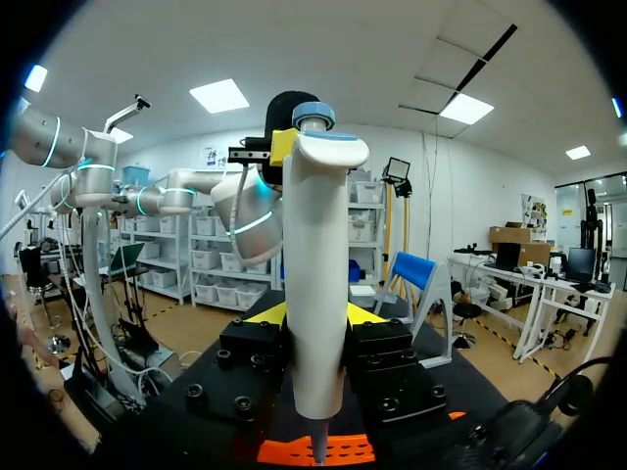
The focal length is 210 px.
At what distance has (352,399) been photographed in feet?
0.985

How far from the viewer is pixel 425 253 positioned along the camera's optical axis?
2.625 meters

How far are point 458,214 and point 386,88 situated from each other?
6.911 ft

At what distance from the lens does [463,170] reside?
263.5 cm

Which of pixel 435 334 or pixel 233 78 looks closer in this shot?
pixel 435 334

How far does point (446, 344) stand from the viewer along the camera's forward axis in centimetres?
37.8

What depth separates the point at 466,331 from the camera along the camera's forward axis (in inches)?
65.43

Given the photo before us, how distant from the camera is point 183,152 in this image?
9.315 feet

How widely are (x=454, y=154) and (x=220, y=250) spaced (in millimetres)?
3890

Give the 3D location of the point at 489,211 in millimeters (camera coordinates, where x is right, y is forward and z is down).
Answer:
(2899, 2601, -313)

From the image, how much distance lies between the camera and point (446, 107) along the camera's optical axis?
184.4cm

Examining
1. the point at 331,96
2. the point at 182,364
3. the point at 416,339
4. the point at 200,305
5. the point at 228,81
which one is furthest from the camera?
the point at 200,305

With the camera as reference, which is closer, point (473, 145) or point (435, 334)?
point (435, 334)

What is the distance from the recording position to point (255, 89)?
6.242 feet

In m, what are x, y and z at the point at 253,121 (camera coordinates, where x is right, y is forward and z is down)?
(-0.959, 2.664, -1.594)

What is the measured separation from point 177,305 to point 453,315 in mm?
3575

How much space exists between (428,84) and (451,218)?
6.352 feet
